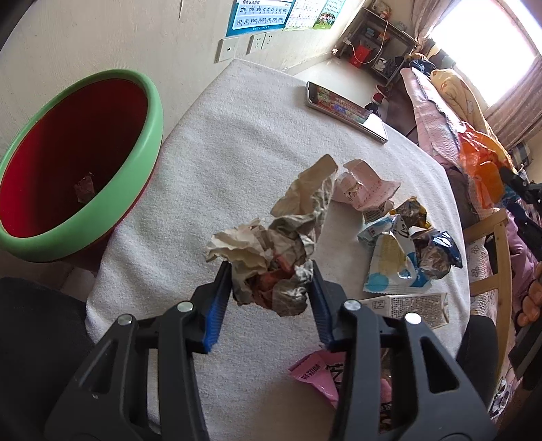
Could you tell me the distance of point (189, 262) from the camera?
0.151 meters

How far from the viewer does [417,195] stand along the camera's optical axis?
285 millimetres

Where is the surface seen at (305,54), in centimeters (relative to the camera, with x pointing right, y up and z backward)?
(23.0, 110.3, -106.9)

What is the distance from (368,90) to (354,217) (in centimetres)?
196.0

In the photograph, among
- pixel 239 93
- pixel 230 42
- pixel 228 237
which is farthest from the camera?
pixel 230 42

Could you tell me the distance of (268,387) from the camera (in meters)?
0.128

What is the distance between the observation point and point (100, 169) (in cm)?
27.7

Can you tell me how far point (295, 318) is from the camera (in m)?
0.159

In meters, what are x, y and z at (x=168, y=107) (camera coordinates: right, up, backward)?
(-0.294, 0.321, -0.486)

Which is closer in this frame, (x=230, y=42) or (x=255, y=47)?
(x=230, y=42)

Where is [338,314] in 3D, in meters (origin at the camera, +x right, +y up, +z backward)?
(0.027, -0.038, -0.075)

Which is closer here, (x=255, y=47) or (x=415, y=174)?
(x=415, y=174)

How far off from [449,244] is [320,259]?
14.7 centimetres

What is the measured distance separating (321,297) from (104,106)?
339 millimetres

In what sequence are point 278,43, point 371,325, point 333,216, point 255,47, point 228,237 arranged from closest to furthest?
point 371,325
point 228,237
point 333,216
point 255,47
point 278,43

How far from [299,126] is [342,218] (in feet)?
0.430

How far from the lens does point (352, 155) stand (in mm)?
262

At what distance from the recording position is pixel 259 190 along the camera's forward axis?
0.640 ft

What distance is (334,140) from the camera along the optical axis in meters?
0.263

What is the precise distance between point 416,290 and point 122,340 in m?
0.224

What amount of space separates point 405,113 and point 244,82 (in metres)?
1.230

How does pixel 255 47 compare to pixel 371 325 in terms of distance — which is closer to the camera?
pixel 371 325

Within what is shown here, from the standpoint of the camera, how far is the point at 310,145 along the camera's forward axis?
0.243 meters
